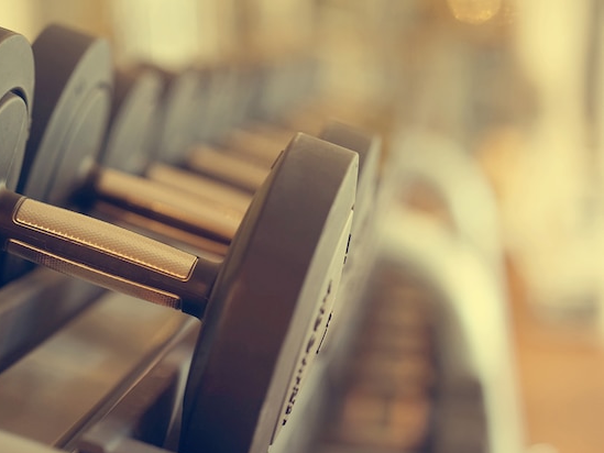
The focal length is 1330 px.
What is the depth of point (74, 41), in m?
0.83
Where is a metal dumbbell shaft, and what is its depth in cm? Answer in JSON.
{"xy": [99, 252], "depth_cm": 72.9}
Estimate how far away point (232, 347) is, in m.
0.65
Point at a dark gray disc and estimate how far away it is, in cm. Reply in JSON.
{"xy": [61, 126], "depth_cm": 82.0}
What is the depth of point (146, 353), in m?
0.84
